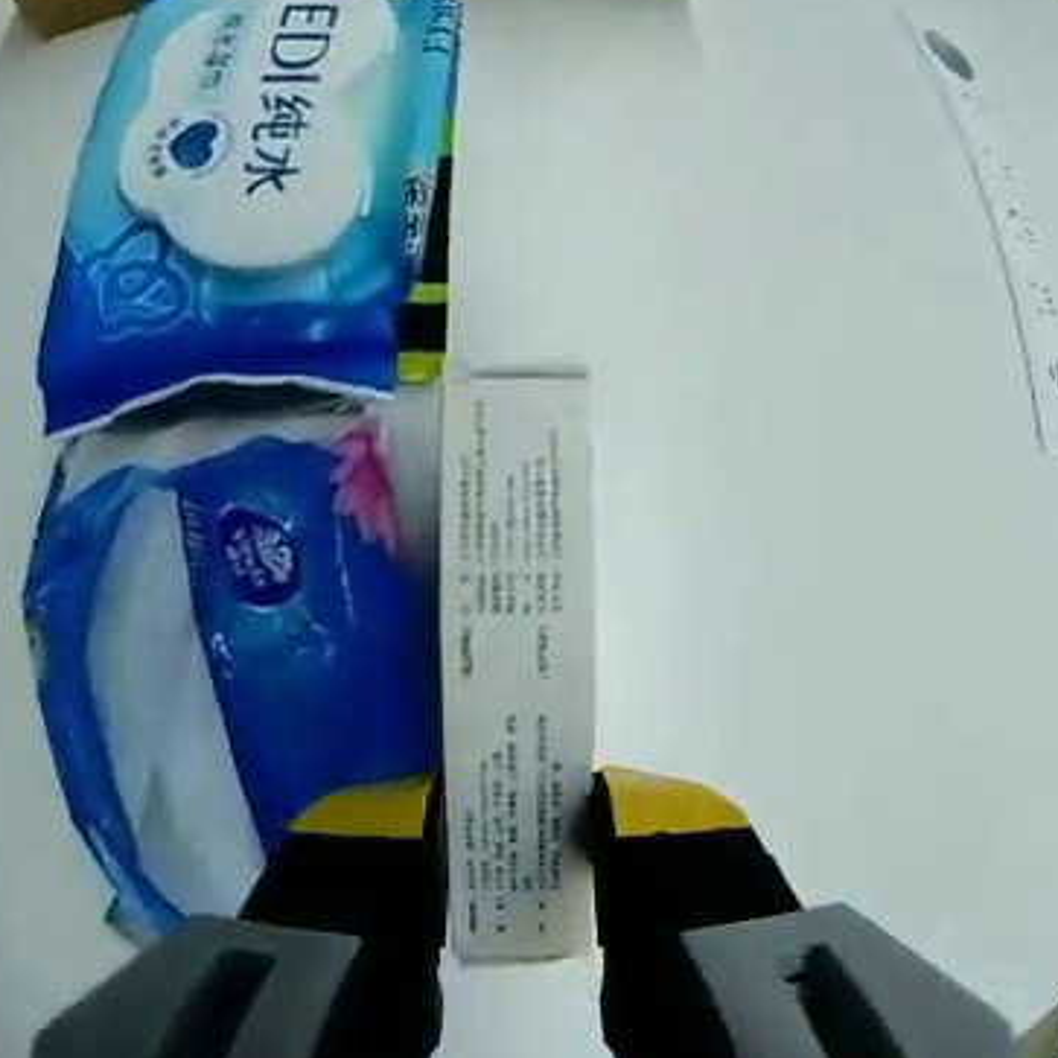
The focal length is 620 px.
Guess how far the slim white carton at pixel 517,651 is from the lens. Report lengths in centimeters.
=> 10.3 centimeters
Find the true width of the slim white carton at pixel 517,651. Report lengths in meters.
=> 0.027 meters
